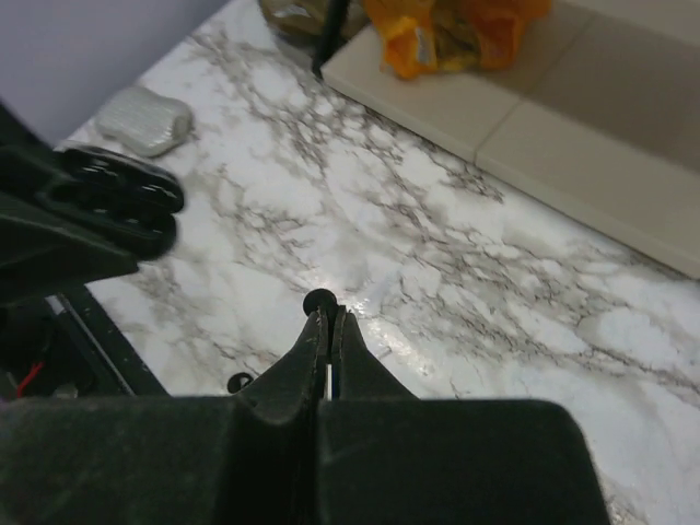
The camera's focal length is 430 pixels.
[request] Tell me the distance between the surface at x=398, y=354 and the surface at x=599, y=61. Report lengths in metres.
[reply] 0.388 metres.
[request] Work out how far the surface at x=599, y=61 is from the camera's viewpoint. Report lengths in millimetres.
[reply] 466 millimetres.
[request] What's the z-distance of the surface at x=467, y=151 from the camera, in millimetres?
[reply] 457 millimetres.
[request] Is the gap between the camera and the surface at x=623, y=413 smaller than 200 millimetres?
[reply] No.
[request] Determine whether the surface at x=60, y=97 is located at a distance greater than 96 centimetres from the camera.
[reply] No.
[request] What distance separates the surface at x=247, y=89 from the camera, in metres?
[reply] 0.590 metres.
